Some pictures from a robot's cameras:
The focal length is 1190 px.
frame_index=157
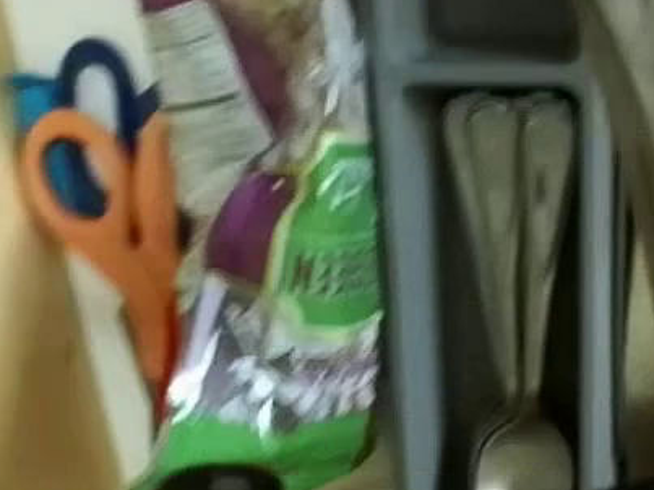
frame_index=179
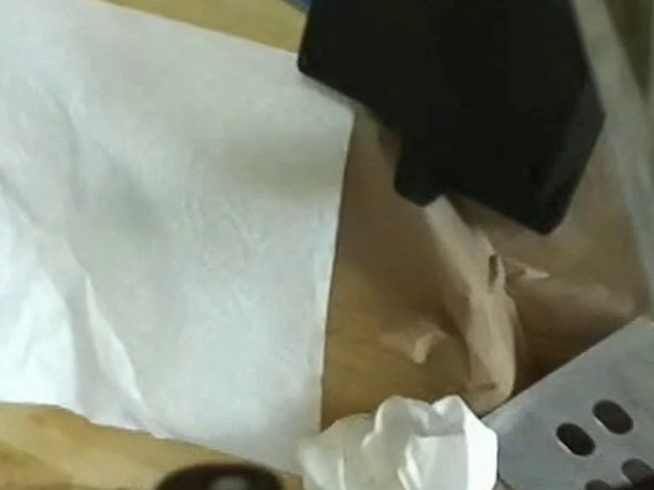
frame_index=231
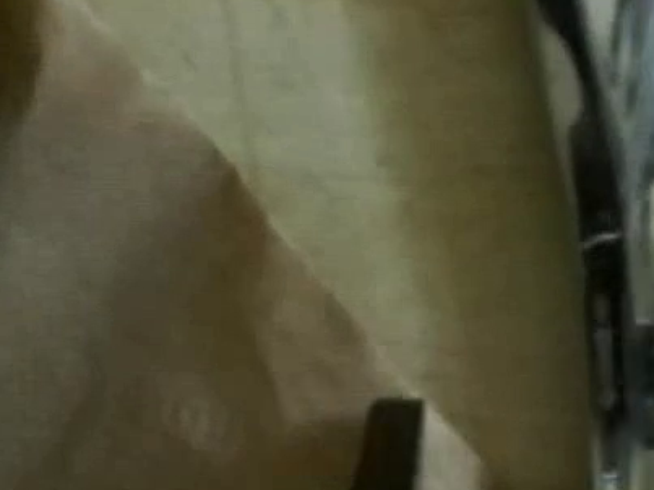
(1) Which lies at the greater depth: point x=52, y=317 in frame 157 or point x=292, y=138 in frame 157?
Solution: Point x=52, y=317 in frame 157
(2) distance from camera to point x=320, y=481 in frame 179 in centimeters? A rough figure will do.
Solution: 43 cm
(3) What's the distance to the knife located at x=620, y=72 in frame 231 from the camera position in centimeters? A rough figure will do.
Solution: 16 cm
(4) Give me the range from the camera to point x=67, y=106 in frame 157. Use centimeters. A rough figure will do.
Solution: 46 cm
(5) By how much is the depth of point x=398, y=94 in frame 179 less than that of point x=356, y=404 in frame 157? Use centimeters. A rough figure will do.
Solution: 6 cm
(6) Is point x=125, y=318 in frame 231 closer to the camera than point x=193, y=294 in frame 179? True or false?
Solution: True
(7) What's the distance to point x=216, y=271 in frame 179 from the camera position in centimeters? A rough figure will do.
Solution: 45 cm
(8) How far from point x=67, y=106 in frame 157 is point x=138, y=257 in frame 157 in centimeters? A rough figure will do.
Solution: 6 cm
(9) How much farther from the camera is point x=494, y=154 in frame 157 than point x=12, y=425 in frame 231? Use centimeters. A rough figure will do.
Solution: 23 cm
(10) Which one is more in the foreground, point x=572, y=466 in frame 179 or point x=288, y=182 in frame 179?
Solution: Point x=572, y=466 in frame 179
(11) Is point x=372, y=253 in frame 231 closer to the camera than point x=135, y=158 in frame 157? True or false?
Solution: True
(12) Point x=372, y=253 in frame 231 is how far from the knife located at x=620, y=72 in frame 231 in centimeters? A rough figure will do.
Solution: 4 cm
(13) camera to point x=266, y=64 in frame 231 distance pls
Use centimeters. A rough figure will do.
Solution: 17 cm
